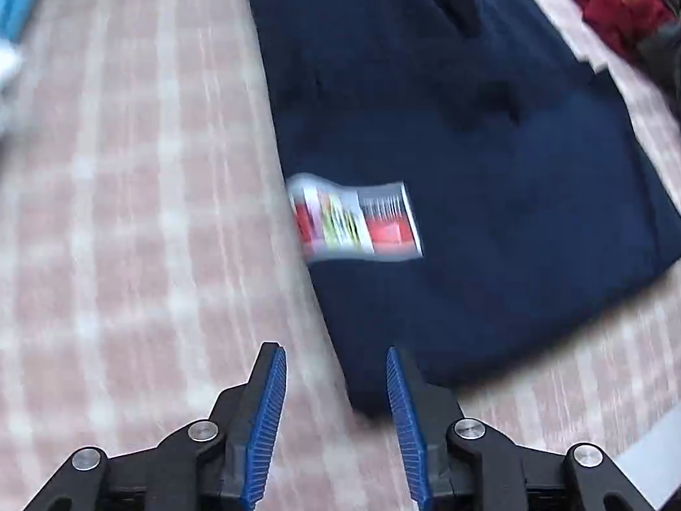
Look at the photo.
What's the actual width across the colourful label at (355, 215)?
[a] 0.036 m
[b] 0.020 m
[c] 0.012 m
a

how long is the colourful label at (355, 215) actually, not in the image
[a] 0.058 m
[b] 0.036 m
a

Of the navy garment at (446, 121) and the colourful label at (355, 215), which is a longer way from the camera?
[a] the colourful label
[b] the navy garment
b

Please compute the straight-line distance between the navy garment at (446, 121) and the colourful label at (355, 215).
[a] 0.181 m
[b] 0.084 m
b

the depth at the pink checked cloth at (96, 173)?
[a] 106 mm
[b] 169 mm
b

